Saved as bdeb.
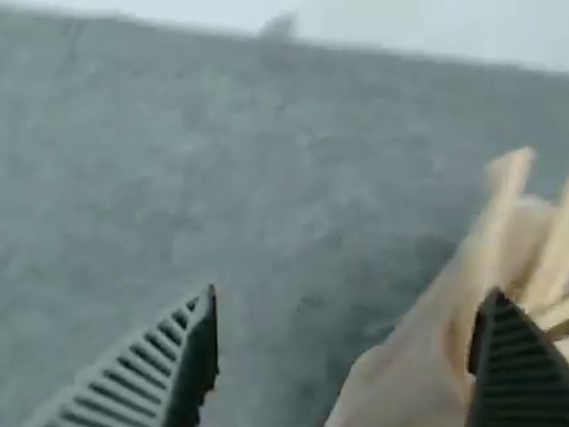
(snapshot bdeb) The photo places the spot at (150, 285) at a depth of 32cm.
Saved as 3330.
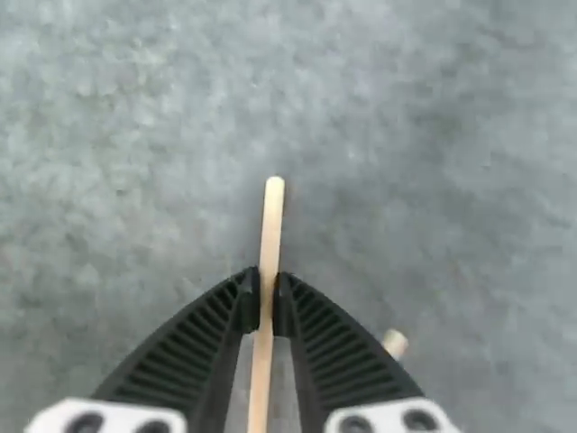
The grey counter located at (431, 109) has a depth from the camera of 13cm.
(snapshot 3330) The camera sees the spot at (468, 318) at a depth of 13cm.
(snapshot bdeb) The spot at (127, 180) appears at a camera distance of 35cm.
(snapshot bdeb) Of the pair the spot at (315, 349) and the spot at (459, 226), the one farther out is the spot at (459, 226).
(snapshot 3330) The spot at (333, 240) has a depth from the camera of 13cm.
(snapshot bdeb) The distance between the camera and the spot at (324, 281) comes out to 33cm.
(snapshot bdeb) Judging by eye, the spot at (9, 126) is 36cm from the camera.
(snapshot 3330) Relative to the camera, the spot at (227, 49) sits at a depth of 13cm.
